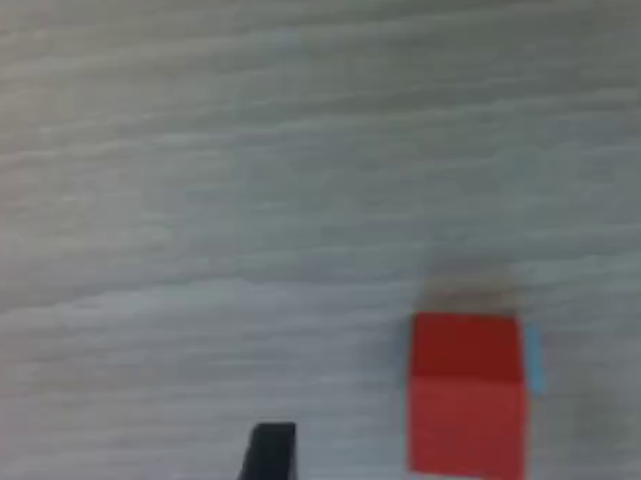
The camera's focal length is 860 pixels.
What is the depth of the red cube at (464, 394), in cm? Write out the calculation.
Actual size ≈ 2.5 cm
Opposite edges: (407, 392), (527, 397)
Size in pixels = √((527 - 407)² + (397 - 392)²) = 120 px
Depth = focal length · actual size / size in pixels = 860 · 2.5 / 120 = 17.9 cm
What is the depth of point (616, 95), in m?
0.180
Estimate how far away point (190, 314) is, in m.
0.214
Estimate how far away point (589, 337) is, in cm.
20.0
